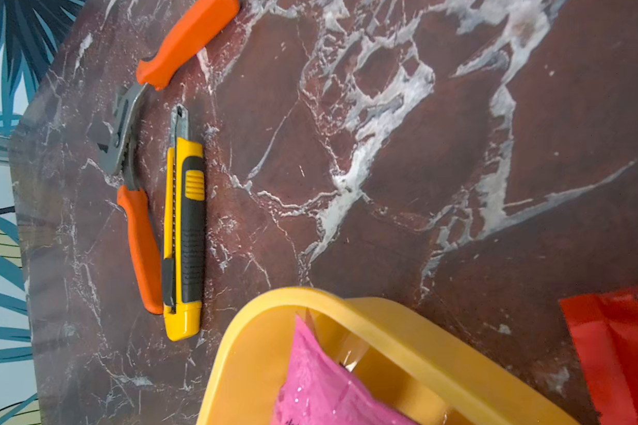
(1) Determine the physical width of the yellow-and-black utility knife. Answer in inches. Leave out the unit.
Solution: 1.2
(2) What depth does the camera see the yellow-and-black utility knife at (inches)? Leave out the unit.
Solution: 9.5
